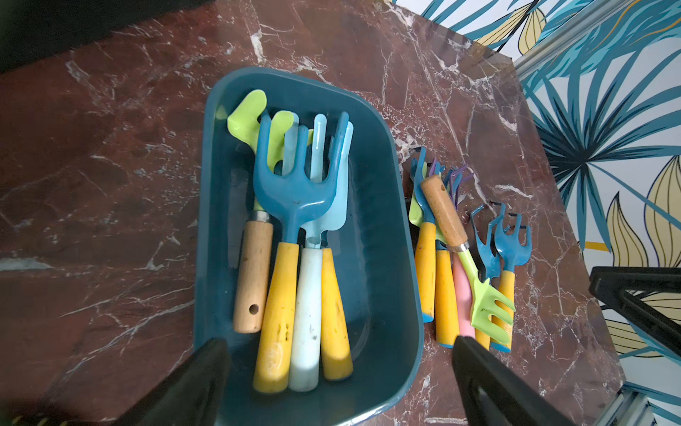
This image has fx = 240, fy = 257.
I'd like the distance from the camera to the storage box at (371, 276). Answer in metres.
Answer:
0.252 meters
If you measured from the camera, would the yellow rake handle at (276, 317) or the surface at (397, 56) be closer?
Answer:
The yellow rake handle at (276, 317)
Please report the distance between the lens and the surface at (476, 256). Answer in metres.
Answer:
0.354 meters
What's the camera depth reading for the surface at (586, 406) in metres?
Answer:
0.389 meters
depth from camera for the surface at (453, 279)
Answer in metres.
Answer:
0.297 meters
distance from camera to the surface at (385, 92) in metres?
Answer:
0.353 meters
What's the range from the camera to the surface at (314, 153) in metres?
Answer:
0.217 meters
